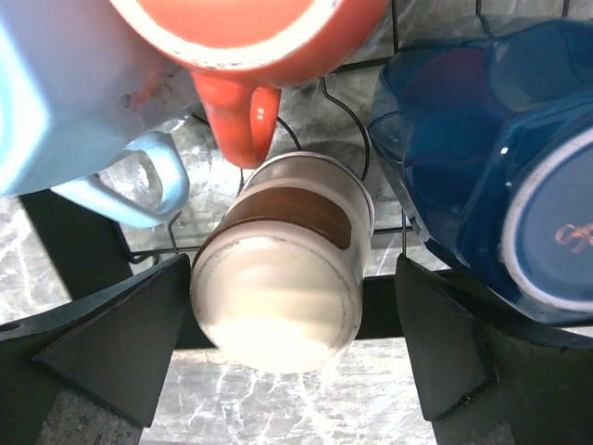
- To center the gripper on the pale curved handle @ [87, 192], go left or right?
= left
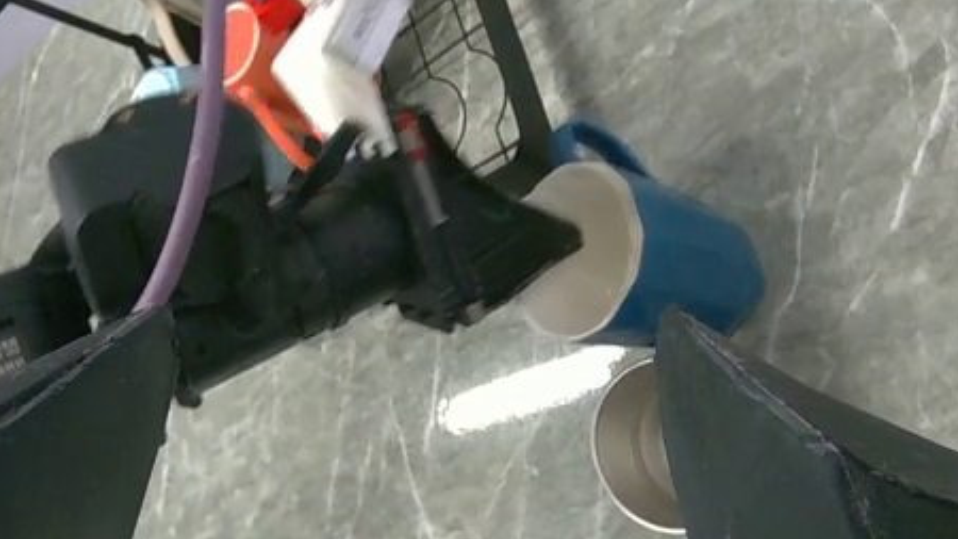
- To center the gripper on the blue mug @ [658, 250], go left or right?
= right
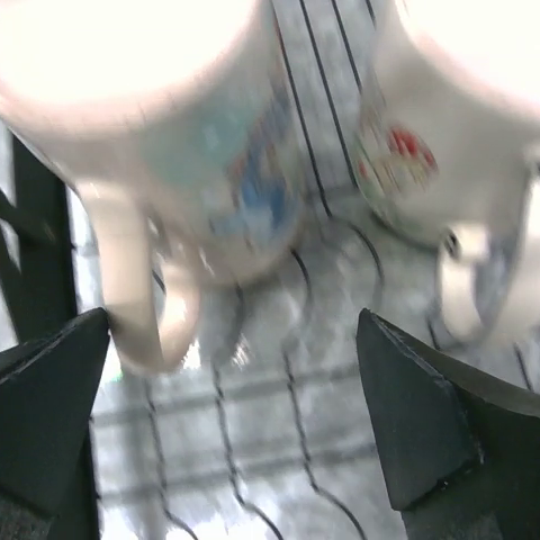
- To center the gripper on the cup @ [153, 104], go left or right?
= left
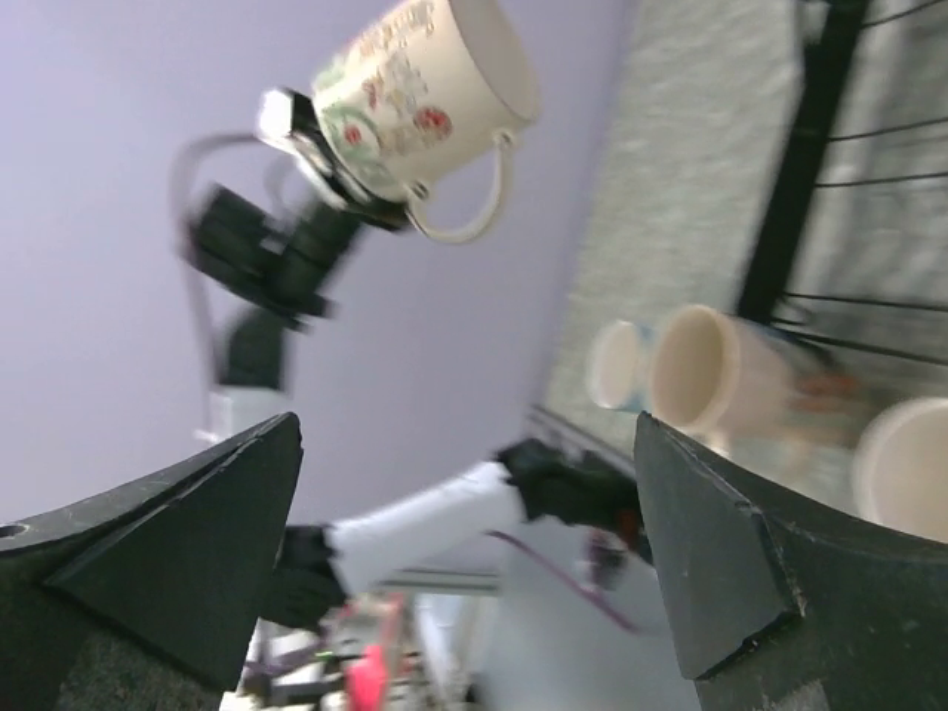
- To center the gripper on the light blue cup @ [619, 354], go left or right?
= right
